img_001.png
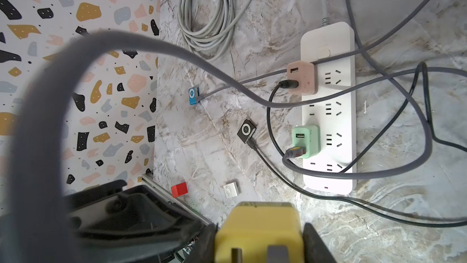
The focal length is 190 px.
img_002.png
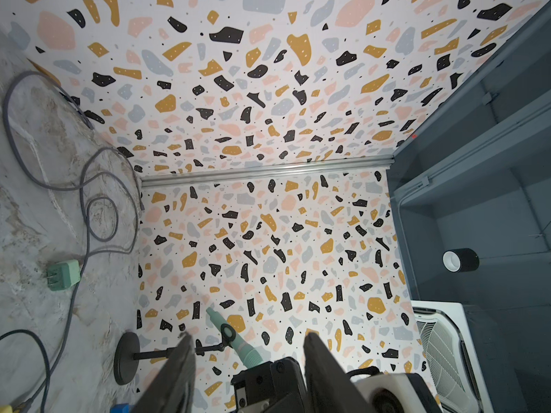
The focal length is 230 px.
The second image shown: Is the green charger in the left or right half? left
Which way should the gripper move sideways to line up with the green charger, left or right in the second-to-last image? right
